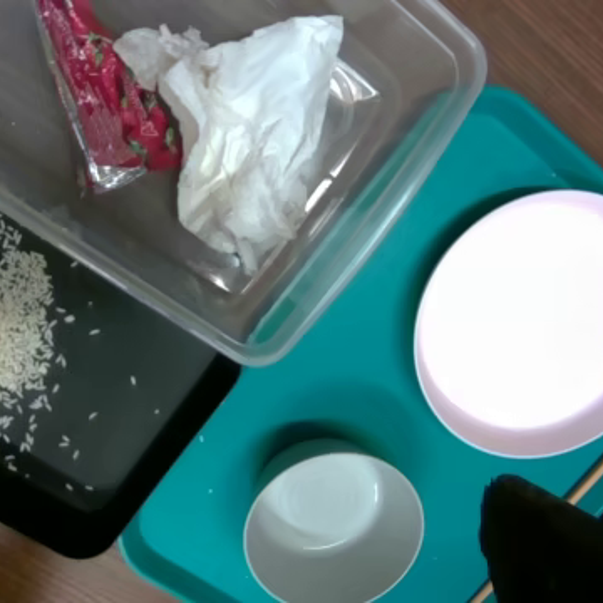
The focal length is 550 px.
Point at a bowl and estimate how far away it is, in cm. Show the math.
Location: (335, 513)
Endpoints: (247, 520), (422, 520)
Size in the image = 422 - 247 = 175 px
Physical size ≈ 11.9 cm
Depth = focal length × physical size / size in the image = 550 × 11.9 / 175 = 37.4 cm
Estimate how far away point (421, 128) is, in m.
0.295
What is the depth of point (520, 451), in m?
0.390
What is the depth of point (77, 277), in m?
0.356
